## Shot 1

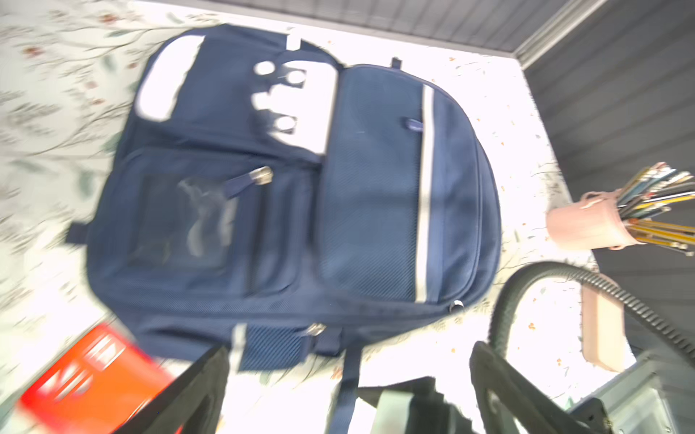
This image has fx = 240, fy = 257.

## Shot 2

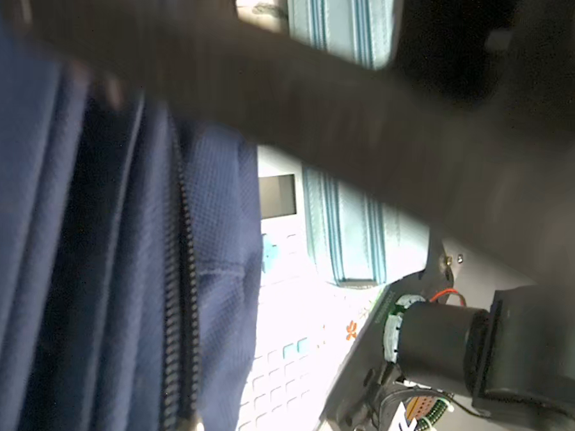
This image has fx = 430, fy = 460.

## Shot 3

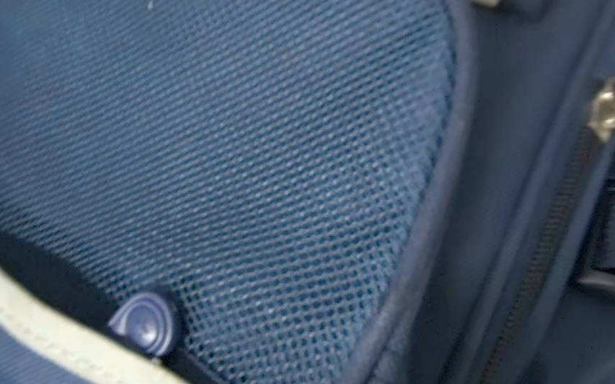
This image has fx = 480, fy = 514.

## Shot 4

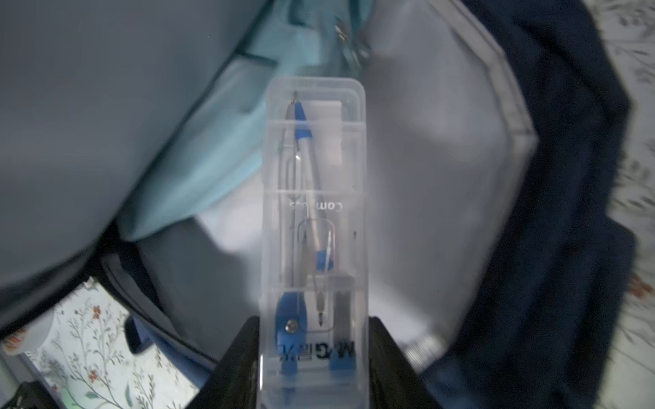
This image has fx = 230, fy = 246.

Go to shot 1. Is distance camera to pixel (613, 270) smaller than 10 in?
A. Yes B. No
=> B
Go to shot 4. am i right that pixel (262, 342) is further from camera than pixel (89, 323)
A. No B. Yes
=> A
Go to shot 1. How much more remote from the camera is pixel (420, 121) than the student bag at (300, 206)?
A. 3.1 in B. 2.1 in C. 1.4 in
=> B
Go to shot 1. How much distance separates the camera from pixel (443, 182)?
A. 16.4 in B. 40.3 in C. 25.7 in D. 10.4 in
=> D
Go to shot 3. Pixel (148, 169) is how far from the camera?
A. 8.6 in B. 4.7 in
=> B
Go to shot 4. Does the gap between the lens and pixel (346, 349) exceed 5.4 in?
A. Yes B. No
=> B
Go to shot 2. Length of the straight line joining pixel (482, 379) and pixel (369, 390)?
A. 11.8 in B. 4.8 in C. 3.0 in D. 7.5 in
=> C
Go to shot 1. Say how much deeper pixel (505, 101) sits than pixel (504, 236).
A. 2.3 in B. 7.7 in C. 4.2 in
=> C
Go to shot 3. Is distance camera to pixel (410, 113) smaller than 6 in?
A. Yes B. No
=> A
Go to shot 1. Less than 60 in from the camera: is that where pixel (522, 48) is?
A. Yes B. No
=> A
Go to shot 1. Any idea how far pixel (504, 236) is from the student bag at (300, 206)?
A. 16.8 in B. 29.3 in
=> A
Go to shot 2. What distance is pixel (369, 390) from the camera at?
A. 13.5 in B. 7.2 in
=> A
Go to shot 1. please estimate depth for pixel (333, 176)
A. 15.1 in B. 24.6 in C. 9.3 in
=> C
